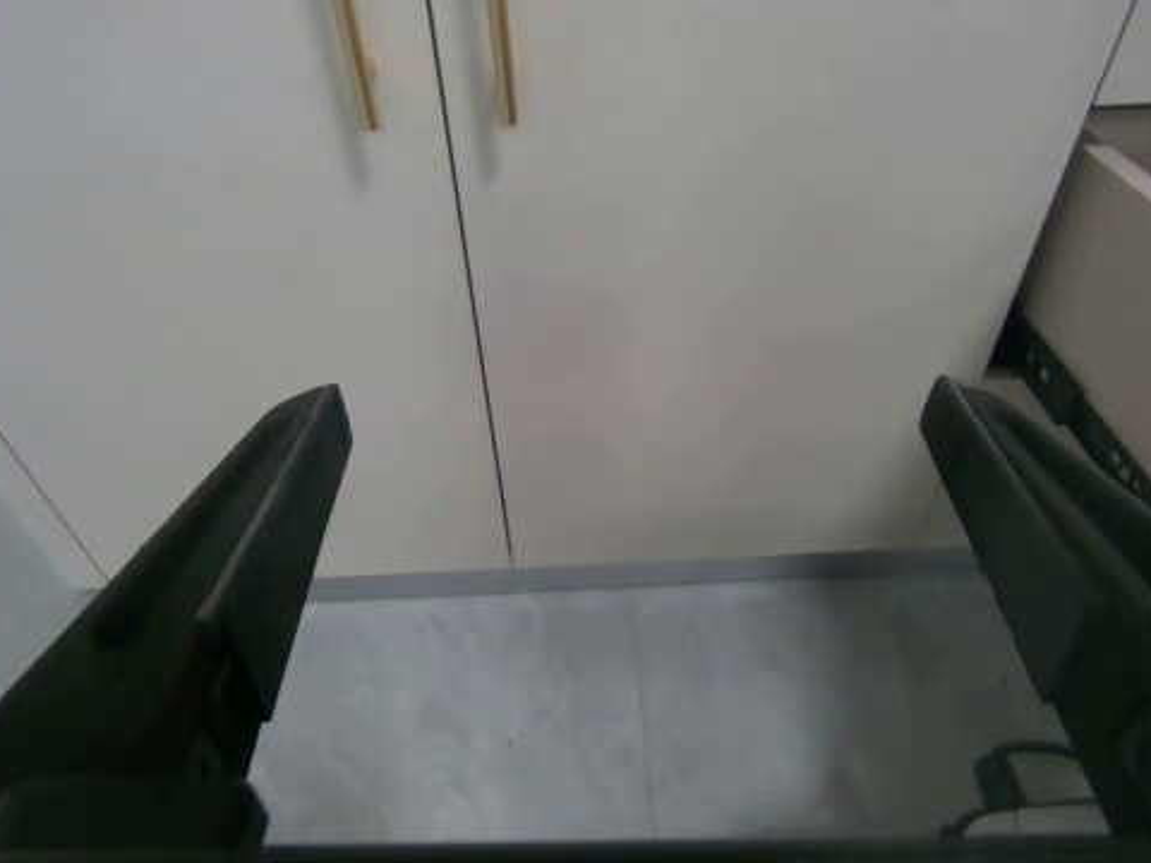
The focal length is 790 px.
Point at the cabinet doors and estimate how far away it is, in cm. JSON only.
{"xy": [730, 264], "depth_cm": 56.0}
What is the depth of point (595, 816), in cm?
70.0
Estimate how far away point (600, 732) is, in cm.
75.6
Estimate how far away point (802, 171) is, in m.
0.514
